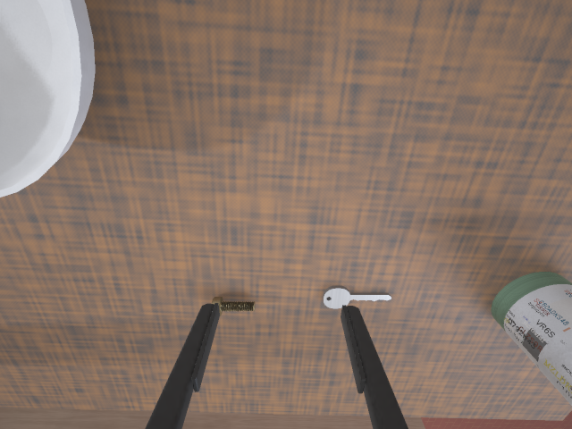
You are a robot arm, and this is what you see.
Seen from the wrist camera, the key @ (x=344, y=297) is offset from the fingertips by 5.1 centimetres right.
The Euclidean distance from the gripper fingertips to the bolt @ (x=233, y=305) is 8.9 centimetres.
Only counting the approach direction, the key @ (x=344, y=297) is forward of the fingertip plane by 6.5 centimetres.
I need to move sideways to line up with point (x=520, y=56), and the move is 13.2 centimetres right.
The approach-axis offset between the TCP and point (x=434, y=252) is 6.9 centimetres.
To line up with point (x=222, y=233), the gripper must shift left.
